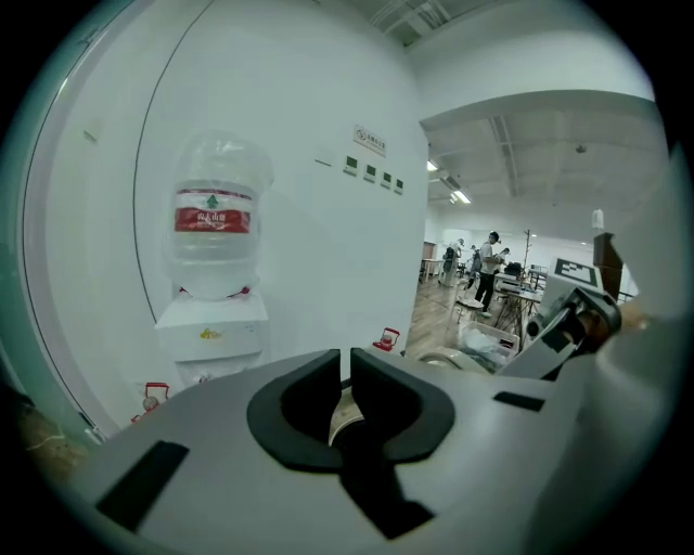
Prompt: Along the camera's viewing axis, how much farther is the wall sign at (369, 139) than the red label at (211, 221)? Give it in m. Roughly is fine.
Response: Estimated 0.4 meters.

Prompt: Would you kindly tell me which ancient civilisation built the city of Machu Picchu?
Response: Machu Picchu was built by the Inca civilisation in the 15th century.

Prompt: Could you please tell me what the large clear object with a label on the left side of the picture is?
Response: It is a large plastic water bottle sitting on a dispenser.

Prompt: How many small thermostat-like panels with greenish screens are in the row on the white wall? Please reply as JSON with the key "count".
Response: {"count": 4}

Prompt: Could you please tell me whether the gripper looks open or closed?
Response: Almost fully closed

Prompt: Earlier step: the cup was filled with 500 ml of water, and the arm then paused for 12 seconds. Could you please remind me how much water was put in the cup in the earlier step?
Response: The cup was filled with 500 ml of water.

Prompt: Estimate the distance that separates the wall sign at (369, 139) and the red label at (211, 221). Give it in m. Roughly is fine.
Response: Close to 0.9 meters.

Prompt: Estimate, in the real 3D scene, the distance from pixel (424, 275) to pixel (440, 189). Give it in m. Roughly is fine.
Response: 2.5 meters

